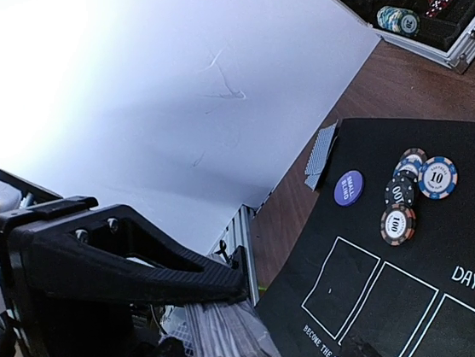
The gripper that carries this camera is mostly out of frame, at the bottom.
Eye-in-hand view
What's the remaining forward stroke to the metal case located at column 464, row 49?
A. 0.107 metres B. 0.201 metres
B
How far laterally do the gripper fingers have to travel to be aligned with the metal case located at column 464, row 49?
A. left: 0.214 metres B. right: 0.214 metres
B
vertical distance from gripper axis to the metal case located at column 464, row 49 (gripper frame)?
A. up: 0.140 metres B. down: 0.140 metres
A
